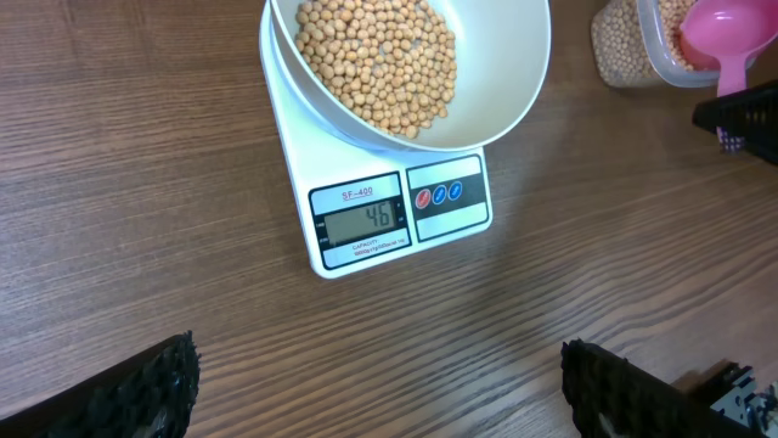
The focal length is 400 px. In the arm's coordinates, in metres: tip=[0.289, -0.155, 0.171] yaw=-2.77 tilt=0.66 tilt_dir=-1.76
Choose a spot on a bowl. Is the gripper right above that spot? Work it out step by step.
Bowl: at (501, 28)
Spot straight below the gripper: (284, 291)
Error right in the image: about 0.125 m
Error up in the image: about 0.175 m
Image right, in the arm's axes = (cos(yaw), sin(yaw)) = (cos(-2.77), sin(-2.77)) = (-0.932, -0.363)
Image up, in the arm's axes = (-sin(yaw), cos(yaw)) = (0.363, -0.932)
Move = error right * image right + error up * image up = 0.125 * (-0.932, -0.363) + 0.175 * (0.363, -0.932) = (-0.053, -0.208) m
Goal = tip + move = (0.289, -0.155) + (-0.053, -0.208) = (0.236, -0.363) m
Length of the move = sqrt((-0.053)^2 + (-0.208)^2) = 0.215 m
Lined up (within 0.02 m)? 0.215 >= 0.02, so no
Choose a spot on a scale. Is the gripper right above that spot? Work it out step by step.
Scale: at (390, 202)
Spot straight below the gripper: (284, 291)
Error right in the image: about 0.068 m
Error up in the image: about 0.062 m
Image right, in the arm's axes = (cos(yaw), sin(yaw)) = (cos(-2.77), sin(-2.77)) = (-0.932, -0.363)
Image up, in the arm's axes = (-sin(yaw), cos(yaw)) = (0.363, -0.932)
Move = error right * image right + error up * image up = 0.068 * (-0.932, -0.363) + 0.062 * (0.363, -0.932) = (-0.041, -0.082) m
Goal = tip + move = (0.289, -0.155) + (-0.041, -0.082) = (0.248, -0.237) m
Length of the move = sqrt((-0.041)^2 + (-0.082)^2) = 0.092 m
Lined up (within 0.02 m)? 0.092 >= 0.02, so no
